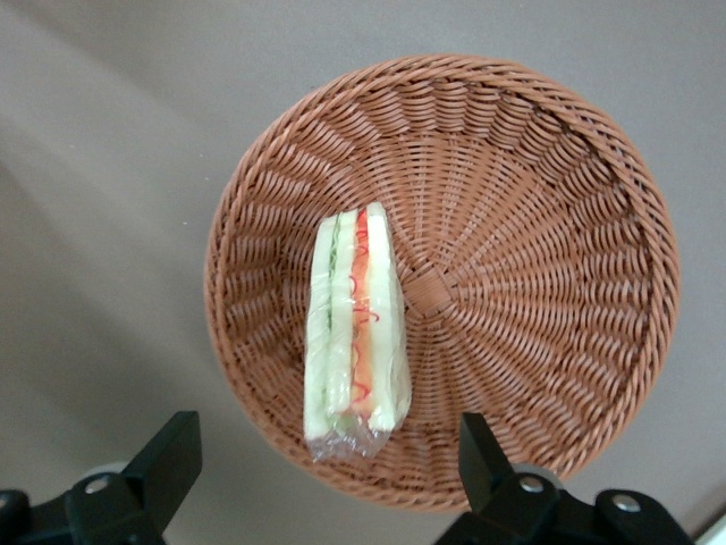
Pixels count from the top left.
(1) Left/right offset of the basket near [533, 227] with respect to the end effector? Round it. Spell it out.
Solution: Thirteen centimetres right
(2) You're looking through the wrist camera. How would you move to aim straight at the sandwich near [356, 330]? Round it. Spell it out.
Solution: One centimetre right, then one centimetre up
(3) Vertical offset of the basket near [533, 227] w.r.t. gripper axis, end-effector frame. Round it. Spell it out.
Solution: Six centimetres up
(4) What distance along the pointing axis separates the jaws from the sandwich near [356, 330]? Round it. Spell it out.
Solution: Eight centimetres
(5) Going 7 centimetres along the direction the fingers point: short of the basket near [533, 227] still? Reply YES or NO.
Solution: YES
